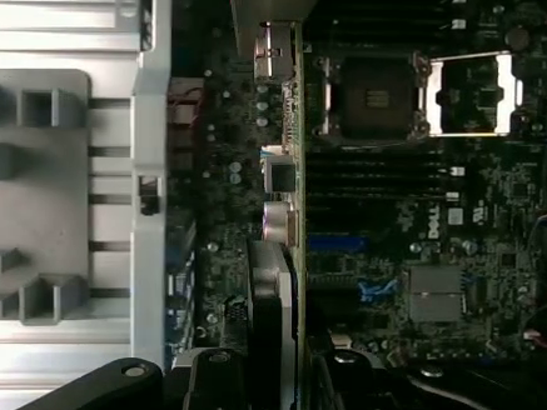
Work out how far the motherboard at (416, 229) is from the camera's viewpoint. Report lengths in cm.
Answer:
41.0 centimetres
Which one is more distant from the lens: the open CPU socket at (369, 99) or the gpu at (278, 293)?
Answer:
the open CPU socket
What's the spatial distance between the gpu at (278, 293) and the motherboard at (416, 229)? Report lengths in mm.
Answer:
298 millimetres
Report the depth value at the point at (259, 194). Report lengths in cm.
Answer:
39.6 centimetres
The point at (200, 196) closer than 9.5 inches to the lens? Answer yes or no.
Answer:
no
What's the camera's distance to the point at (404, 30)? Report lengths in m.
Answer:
0.391 metres
